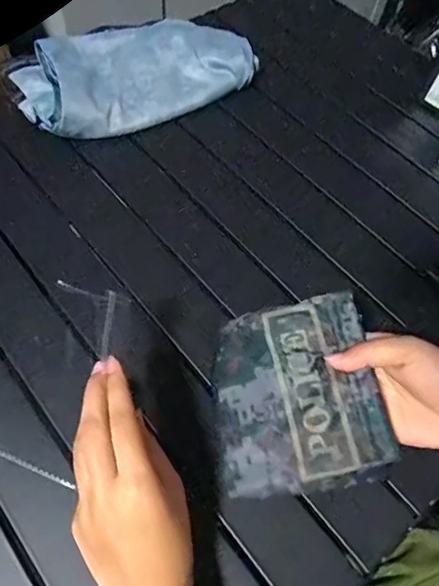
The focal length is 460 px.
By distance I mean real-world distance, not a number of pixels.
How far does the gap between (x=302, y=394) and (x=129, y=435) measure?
125mm

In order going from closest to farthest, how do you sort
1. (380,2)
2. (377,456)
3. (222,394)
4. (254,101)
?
(377,456)
(222,394)
(254,101)
(380,2)

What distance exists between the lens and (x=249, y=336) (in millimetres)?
348

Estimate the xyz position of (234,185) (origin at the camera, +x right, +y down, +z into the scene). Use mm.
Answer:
(16, -116, 496)

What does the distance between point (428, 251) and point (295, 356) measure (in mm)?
233

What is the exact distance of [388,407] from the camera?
334mm

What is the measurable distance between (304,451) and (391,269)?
0.781 feet

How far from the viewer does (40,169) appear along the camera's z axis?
0.48 metres

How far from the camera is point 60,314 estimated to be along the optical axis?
0.40m

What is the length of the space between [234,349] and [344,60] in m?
0.44

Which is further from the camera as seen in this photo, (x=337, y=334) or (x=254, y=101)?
(x=254, y=101)

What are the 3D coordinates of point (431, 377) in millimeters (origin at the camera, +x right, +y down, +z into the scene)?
(138, 55, 306)

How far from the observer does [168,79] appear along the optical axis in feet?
1.72

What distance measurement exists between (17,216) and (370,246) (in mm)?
359

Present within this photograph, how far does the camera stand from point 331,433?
0.33 m

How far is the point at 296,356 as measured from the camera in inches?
13.16

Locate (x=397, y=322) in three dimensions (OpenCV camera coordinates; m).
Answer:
(0.165, 0.027, 0.434)

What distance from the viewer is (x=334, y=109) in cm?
56.7

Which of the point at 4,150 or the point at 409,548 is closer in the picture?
the point at 409,548

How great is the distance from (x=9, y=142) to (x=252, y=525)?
458 mm

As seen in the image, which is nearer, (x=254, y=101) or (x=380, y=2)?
(x=254, y=101)

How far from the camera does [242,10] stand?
641mm

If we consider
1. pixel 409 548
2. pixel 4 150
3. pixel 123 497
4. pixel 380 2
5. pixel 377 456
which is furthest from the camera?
pixel 380 2
